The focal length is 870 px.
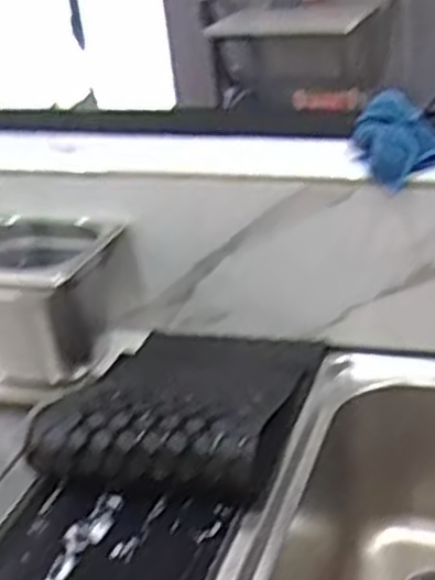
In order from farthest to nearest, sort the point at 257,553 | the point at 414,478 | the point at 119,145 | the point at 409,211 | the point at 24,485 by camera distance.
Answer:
the point at 119,145, the point at 414,478, the point at 409,211, the point at 24,485, the point at 257,553

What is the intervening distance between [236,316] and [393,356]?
188 millimetres

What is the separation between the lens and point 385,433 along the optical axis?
0.981m

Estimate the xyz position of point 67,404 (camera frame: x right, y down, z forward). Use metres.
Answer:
(-0.142, 0.110, 0.849)

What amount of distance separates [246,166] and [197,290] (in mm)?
172

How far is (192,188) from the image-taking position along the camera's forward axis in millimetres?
1003

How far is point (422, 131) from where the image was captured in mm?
931

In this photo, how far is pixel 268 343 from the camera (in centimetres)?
102.3

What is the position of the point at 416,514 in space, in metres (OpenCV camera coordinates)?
(0.235, 0.266, 0.999)

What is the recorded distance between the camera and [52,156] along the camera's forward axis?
44.53 inches

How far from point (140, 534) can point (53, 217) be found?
0.415 m

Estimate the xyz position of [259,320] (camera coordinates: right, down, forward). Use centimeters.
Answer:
(4.9, 3.6, 100.4)

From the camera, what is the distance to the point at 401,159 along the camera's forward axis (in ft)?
2.920

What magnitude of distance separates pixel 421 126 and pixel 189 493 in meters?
0.466

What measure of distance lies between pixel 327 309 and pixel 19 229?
14.36 inches

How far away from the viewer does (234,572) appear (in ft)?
2.312

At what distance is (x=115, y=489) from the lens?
81.1cm

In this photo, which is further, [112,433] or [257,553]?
[112,433]

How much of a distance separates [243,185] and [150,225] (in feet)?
0.390

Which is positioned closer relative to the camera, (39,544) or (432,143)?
(39,544)

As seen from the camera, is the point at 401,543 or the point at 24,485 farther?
the point at 401,543

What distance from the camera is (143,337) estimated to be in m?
1.052

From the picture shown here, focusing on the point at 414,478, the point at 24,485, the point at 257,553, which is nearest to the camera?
the point at 257,553
